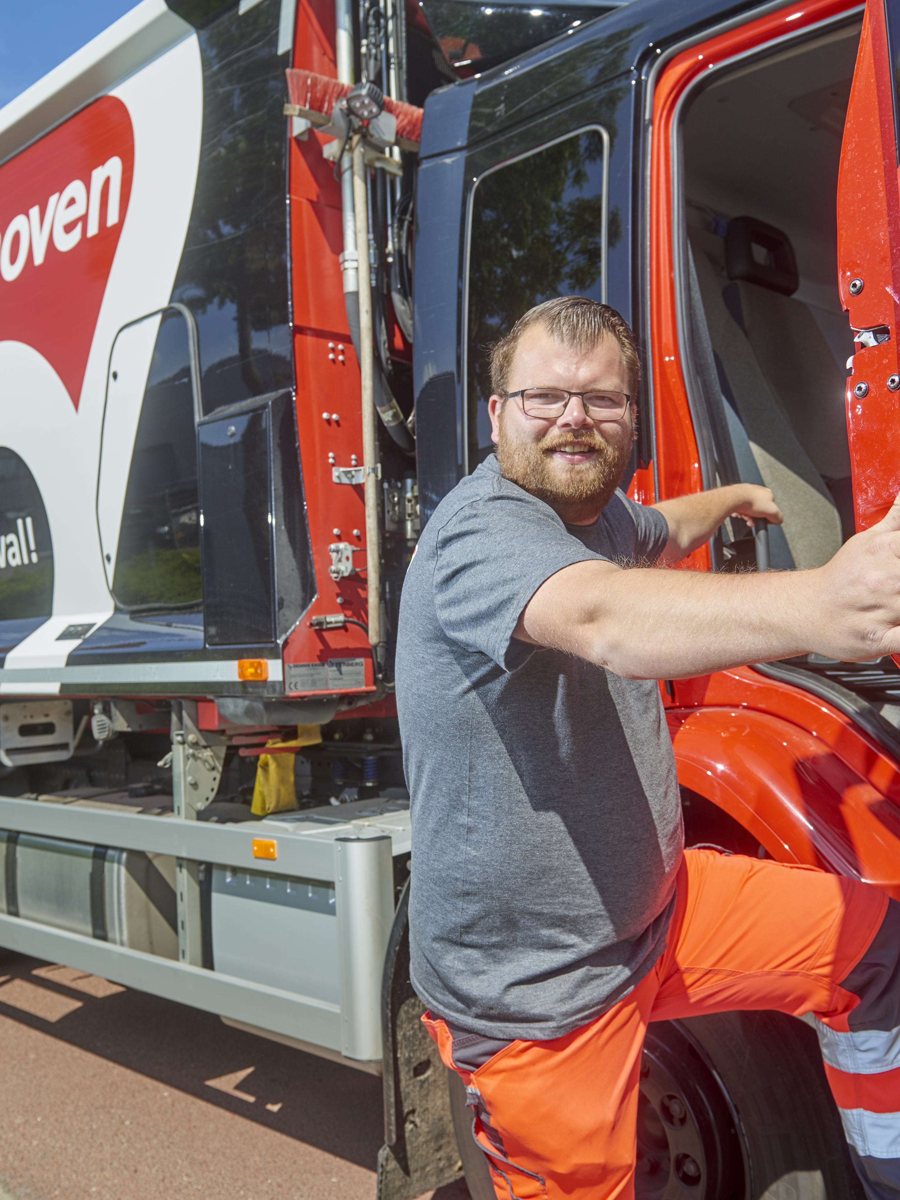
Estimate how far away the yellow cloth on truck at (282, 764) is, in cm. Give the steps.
Opposite edges: (299, 724), (267, 815)
Actual size ≈ 26.9 cm
Size in pixels = √((299 − 267)² + (815 − 724)²) = 96 px
Focal length ≈ 1180 px
Depth = focal length × actual size ÷ size in pixels = 1180 × 26.9 ÷ 96 = 330.6 cm
